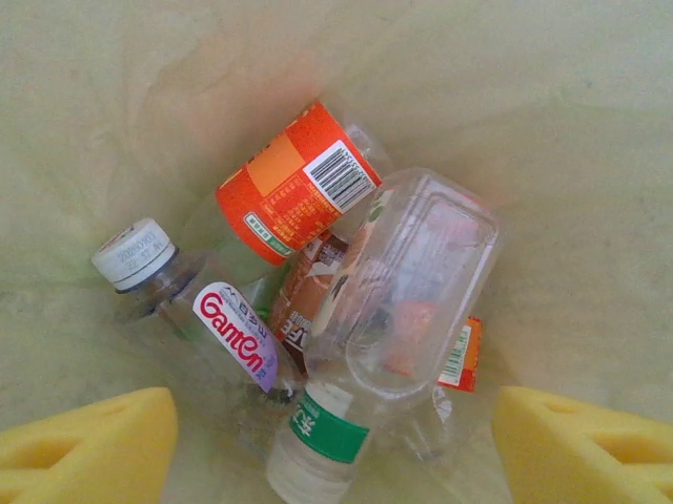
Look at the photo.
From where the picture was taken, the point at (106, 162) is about 16.7 cm away.
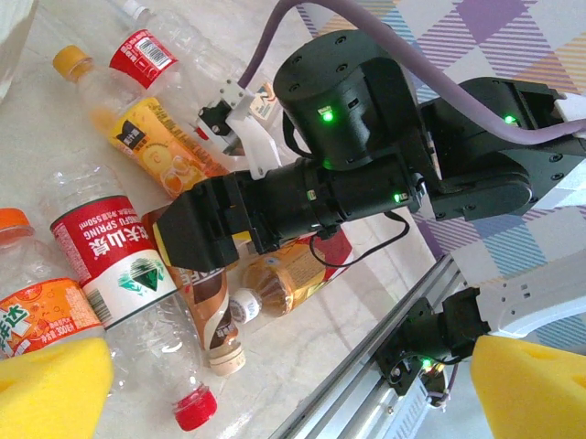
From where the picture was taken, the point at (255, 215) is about 25.9 cm away.
